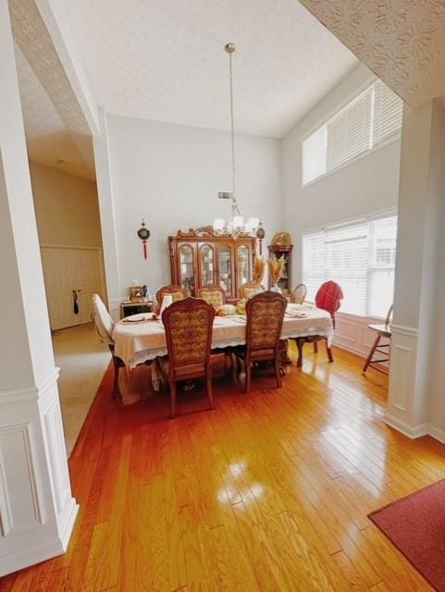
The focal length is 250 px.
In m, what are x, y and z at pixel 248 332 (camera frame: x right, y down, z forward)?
(0.27, 0.38, 2.61)

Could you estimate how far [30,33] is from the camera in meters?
2.01

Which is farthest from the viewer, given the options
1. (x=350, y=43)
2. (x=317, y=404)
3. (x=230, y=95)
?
(x=230, y=95)

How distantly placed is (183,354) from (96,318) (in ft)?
3.54

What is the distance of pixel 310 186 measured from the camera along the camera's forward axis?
4.67 m

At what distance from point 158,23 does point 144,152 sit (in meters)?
2.05

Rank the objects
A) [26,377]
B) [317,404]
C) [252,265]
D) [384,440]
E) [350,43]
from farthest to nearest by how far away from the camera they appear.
[252,265] > [317,404] > [384,440] > [350,43] > [26,377]

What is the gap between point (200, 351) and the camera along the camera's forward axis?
234 centimetres

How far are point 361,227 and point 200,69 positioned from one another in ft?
10.1

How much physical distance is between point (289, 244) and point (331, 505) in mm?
4517

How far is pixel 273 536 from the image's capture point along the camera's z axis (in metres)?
1.28

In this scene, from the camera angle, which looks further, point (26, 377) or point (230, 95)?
point (230, 95)

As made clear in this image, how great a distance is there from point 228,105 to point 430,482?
5199 millimetres

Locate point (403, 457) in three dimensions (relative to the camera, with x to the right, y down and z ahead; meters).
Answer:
(1.30, 1.16, 1.79)

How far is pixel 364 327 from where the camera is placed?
365cm

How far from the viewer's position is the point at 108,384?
310cm

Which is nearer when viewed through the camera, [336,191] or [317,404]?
[317,404]

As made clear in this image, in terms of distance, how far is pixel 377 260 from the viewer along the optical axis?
3475 mm

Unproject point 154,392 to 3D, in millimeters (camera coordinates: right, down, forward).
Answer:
(-759, 1086, 2814)

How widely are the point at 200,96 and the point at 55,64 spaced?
2.16 metres

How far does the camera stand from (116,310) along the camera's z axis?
14.8 ft

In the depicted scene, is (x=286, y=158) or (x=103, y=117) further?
(x=286, y=158)

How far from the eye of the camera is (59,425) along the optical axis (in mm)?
1373
